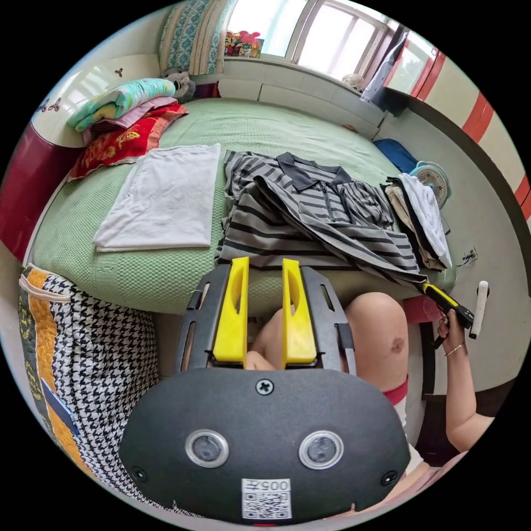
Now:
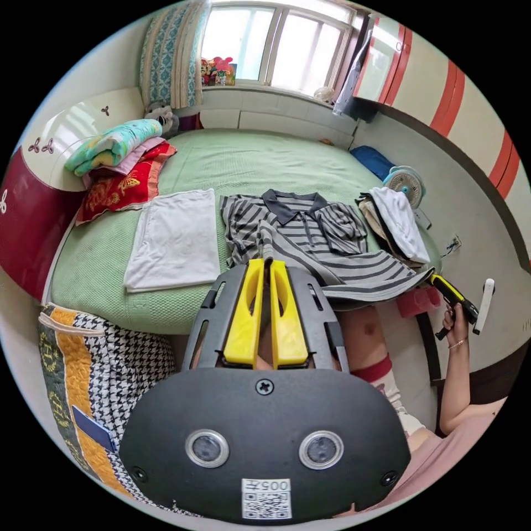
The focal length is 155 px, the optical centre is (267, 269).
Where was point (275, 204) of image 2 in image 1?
[291, 168]
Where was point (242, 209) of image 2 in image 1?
[251, 166]
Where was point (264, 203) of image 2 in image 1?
[278, 165]
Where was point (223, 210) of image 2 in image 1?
[227, 164]
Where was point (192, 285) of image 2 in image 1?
[172, 248]
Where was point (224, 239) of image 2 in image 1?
[223, 195]
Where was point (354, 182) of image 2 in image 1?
[378, 168]
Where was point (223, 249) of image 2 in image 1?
[220, 207]
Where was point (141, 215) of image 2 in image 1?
[133, 167]
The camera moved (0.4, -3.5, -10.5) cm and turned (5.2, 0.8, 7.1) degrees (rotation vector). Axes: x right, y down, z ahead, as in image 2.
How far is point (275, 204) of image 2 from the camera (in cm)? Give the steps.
In image 1: (291, 168)
Lens distortion: too large to triangulate
Depth by eye ≈ 53.0 cm
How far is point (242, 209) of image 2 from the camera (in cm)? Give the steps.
In image 1: (251, 166)
Lens distortion: too large to triangulate
Depth by eye ≈ 48.2 cm
